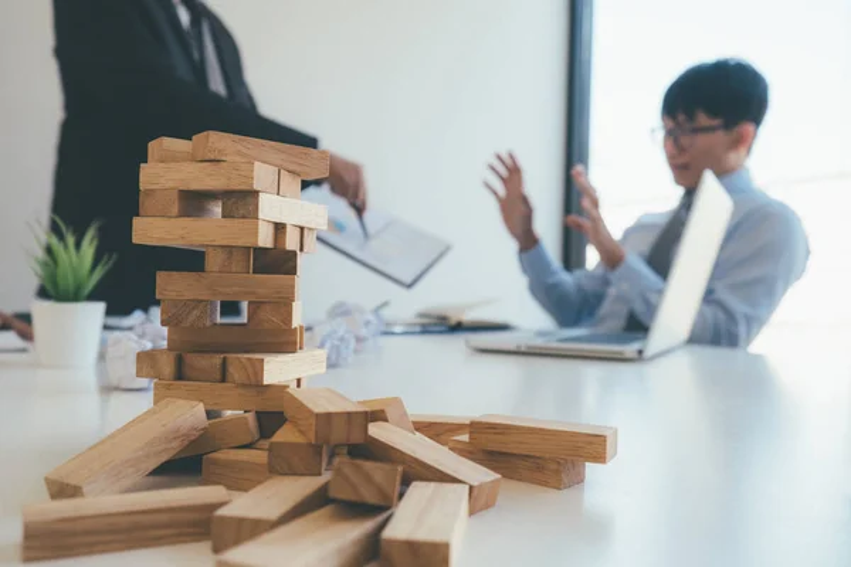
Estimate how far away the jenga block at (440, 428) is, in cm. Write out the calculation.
Edges: (411, 421), (469, 425)
True size ≈ 4.4 cm
Size in the image = √((469 - 411)² + (425 - 421)²) = 58 px
Focal length ≈ 780 px
Depth = focal length × true size / size in the image = 780 × 4.4 / 58 = 59.2 cm
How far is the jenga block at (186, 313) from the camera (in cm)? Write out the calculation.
Edges: (160, 312), (219, 314)
True size ≈ 4.3 cm
Size in the image = √((219 - 160)² + (314 - 312)²) = 59 px
Depth = focal length × true size / size in the image = 780 × 4.3 / 59 = 56.8 cm
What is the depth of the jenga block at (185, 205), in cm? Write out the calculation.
Edges: (139, 202), (221, 204)
True size ≈ 6.1 cm
Size in the image = √((221 - 139)² + (204 - 202)²) = 82 px
Depth = focal length × true size / size in the image = 780 × 6.1 / 82 = 58.0 cm
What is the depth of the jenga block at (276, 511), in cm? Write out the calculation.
Edges: (211, 532), (328, 477)
True size ≈ 6.3 cm
Size in the image = √((328 - 211)² + (532 - 477)²) = 129 px
Depth = focal length × true size / size in the image = 780 × 6.3 / 129 = 38.1 cm
